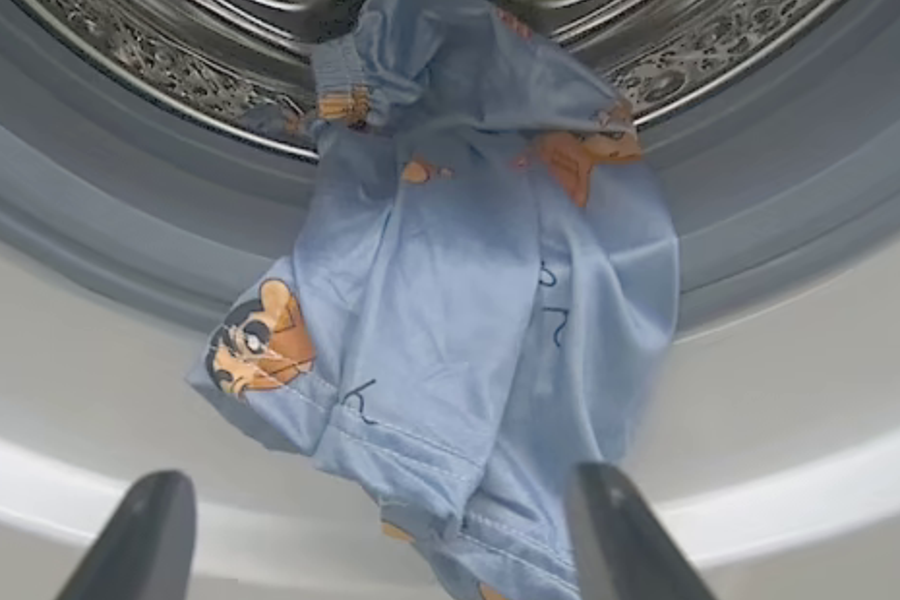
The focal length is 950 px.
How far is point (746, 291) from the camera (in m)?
0.237
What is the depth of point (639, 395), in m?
0.259
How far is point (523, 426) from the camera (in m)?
0.256
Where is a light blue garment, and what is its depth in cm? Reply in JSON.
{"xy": [434, 353], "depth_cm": 24.2}
